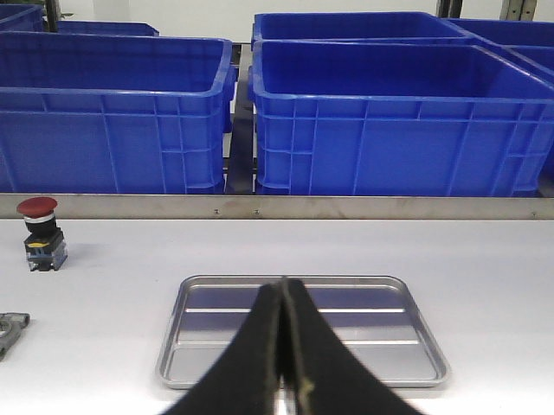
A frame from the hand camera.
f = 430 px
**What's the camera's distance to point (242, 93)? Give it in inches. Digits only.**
40.1

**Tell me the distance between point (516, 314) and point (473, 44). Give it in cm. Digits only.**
58.2

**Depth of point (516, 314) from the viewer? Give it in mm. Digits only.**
432

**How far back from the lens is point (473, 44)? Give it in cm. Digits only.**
82.1

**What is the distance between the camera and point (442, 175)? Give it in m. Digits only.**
0.604

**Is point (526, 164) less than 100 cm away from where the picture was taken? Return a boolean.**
true

